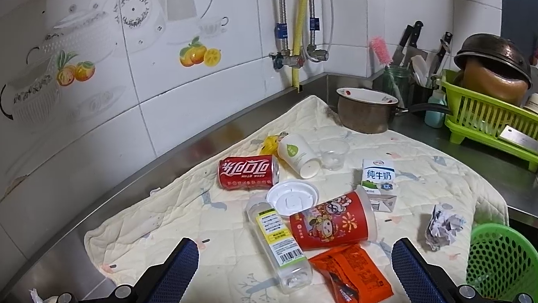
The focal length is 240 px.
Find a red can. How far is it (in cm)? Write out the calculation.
Pixel: (250, 172)
Opposite edges: (247, 156), (249, 188)
Span in pixels = √((249 − 247)² + (188 − 156)²) = 32 px
Physical span ≈ 5.9 cm
Distance from the camera = focal length × physical span / span in pixels = 240 × 5.9 / 32 = 44.2 cm
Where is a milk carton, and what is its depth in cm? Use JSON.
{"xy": [378, 172], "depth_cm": 43.5}
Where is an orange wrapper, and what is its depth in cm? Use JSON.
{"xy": [356, 282], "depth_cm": 27.6}
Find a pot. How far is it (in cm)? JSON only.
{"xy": [365, 110], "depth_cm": 61.1}
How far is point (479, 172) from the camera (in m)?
0.49
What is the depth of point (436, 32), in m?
0.68
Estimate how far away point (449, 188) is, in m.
0.44
